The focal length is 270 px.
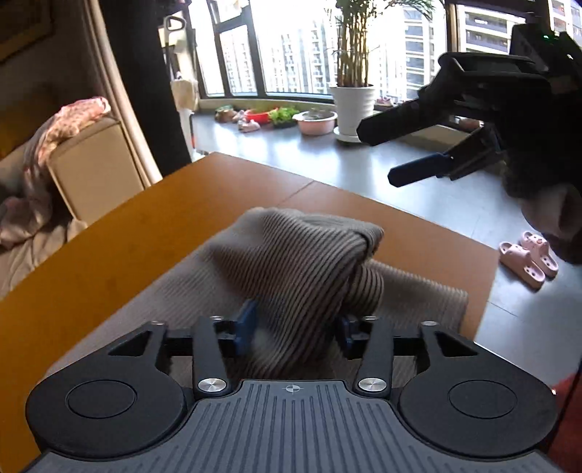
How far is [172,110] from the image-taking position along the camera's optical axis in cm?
113.9

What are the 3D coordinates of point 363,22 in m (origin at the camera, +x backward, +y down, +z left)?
(-1.271, -1.406, -0.467)

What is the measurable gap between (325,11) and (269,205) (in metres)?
2.205

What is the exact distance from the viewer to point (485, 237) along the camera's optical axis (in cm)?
99.8

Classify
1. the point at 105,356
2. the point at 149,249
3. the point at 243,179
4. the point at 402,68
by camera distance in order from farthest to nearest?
the point at 402,68 → the point at 243,179 → the point at 149,249 → the point at 105,356

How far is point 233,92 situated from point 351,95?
2111mm

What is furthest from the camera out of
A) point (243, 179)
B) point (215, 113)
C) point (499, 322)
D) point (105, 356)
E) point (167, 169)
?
point (215, 113)

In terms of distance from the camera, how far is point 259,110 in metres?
2.597

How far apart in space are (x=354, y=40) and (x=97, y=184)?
167.2cm

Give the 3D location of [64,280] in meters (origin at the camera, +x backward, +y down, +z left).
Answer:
(-0.285, 0.054, 0.324)

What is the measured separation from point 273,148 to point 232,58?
1751 millimetres

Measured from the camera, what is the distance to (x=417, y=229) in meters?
0.280

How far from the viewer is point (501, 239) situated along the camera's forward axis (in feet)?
3.145

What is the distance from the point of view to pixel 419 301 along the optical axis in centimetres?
16.7

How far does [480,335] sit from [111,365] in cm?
90.2

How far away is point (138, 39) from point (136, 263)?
1.165m

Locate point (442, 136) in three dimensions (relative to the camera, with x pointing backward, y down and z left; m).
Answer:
(-1.656, -0.771, -1.109)

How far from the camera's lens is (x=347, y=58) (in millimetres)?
1472

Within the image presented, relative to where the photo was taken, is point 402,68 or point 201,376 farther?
point 402,68

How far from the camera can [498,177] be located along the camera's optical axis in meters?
1.323

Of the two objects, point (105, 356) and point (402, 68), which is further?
point (402, 68)

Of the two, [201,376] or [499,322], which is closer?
[201,376]

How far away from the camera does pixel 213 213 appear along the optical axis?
0.351 meters
